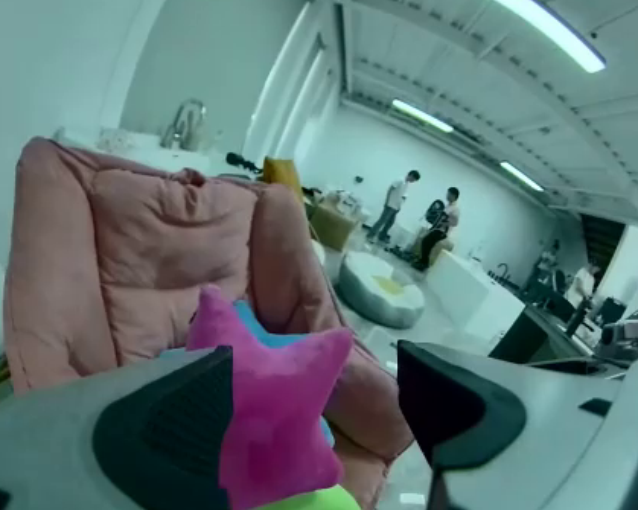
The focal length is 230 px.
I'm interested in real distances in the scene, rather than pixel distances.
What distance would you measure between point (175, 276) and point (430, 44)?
336.2 centimetres

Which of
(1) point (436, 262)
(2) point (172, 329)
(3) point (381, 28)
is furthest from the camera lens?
(1) point (436, 262)

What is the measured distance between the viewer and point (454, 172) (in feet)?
13.660

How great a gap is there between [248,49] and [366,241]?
3397mm

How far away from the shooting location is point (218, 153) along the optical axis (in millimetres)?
1290

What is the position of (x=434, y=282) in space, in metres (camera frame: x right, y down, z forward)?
(1.712, 0.424, 3.236)

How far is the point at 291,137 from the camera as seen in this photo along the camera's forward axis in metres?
2.894

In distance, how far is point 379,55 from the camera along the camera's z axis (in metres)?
2.659

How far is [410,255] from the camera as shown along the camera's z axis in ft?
13.549

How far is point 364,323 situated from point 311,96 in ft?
9.587

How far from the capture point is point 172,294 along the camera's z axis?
43.5cm

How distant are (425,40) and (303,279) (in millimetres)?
3134

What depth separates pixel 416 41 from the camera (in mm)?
2009

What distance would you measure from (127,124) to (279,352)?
1130 mm

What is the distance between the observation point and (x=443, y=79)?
8.419 feet

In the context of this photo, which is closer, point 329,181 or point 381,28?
point 381,28

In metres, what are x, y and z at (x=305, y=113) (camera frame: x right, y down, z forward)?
(-0.183, -1.947, 2.827)

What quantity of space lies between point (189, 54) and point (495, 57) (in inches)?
107.95

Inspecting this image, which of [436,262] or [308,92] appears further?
[436,262]

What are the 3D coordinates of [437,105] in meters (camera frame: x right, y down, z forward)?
(1.992, -2.439, 3.132)

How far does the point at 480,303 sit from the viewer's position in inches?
88.71

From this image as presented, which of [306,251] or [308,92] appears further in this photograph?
[308,92]

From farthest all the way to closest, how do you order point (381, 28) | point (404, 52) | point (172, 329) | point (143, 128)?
point (404, 52) > point (381, 28) > point (143, 128) > point (172, 329)
